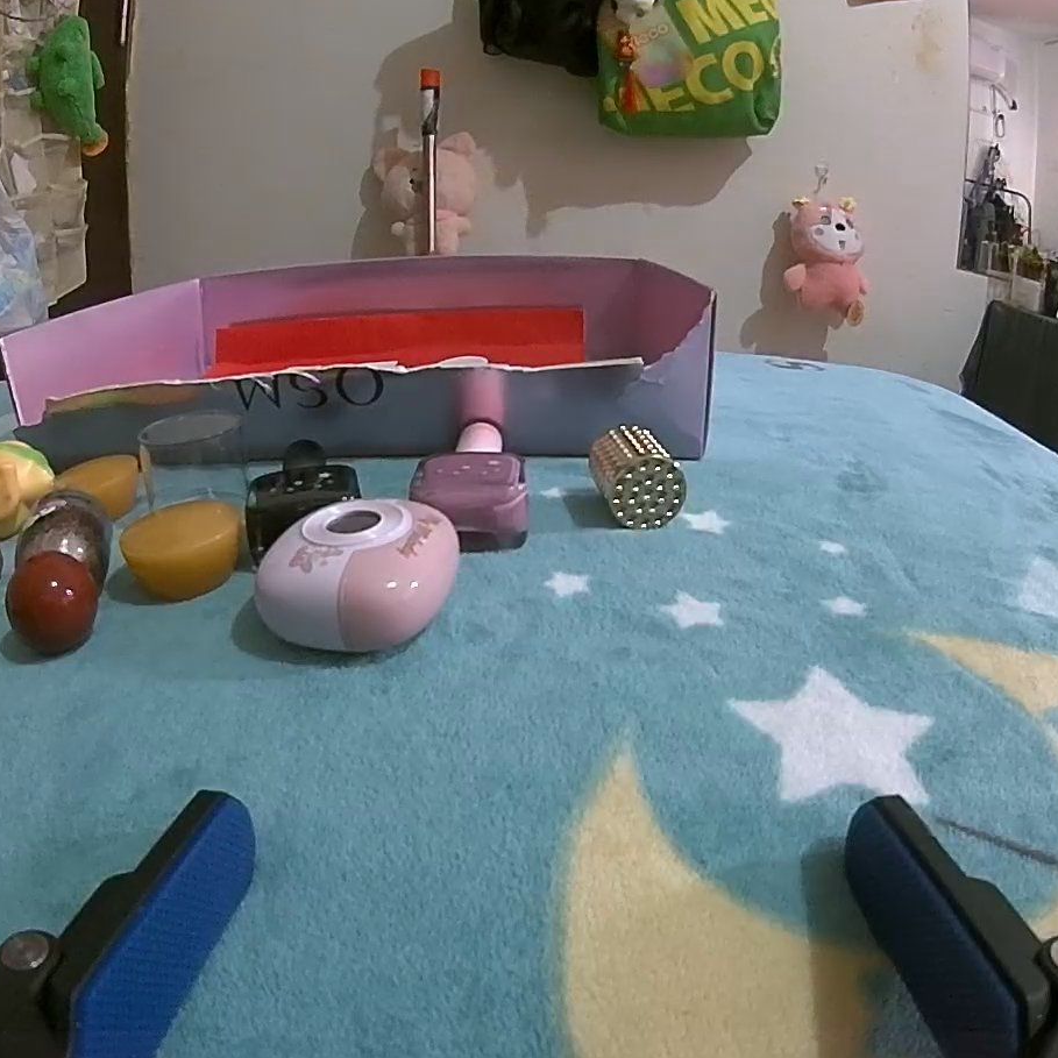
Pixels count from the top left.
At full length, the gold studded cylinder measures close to 35 millimetres.
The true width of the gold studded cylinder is 24 millimetres.
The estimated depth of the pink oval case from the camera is 149 millimetres.
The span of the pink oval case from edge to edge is 46 millimetres.
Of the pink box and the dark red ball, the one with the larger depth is the pink box.
